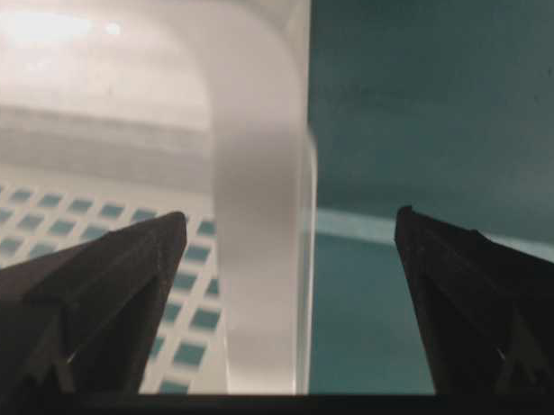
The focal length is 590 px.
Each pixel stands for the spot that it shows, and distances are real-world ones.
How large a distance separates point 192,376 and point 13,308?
0.114 meters

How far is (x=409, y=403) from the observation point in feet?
0.250

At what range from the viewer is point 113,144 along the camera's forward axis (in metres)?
0.264

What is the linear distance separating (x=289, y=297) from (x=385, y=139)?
125mm

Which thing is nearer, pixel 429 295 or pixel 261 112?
pixel 261 112

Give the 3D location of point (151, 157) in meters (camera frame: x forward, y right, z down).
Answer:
(0.263, -0.056, -0.023)

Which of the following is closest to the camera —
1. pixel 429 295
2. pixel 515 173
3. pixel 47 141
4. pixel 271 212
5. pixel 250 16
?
pixel 250 16

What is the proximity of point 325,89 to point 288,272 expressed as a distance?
0.406ft

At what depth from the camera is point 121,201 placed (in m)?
0.266

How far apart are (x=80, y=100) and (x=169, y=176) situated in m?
0.051

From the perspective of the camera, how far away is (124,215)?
0.259m

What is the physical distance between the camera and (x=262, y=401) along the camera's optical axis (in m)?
0.076

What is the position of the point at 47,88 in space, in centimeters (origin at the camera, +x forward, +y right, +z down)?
(25.7, -10.1, -5.2)

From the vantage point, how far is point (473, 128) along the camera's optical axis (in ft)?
0.727

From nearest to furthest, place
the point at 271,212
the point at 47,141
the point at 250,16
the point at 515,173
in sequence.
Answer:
the point at 250,16, the point at 271,212, the point at 515,173, the point at 47,141

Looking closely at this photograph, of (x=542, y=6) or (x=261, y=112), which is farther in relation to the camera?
(x=542, y=6)

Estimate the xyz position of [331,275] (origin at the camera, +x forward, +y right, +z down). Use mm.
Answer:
(282, 26, 33)

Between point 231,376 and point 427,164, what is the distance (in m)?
0.129

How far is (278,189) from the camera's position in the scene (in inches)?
4.28

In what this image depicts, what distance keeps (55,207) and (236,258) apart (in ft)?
0.563

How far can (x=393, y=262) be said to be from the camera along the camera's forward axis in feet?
0.880

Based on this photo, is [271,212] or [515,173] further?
[515,173]

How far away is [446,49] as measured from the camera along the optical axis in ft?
0.681
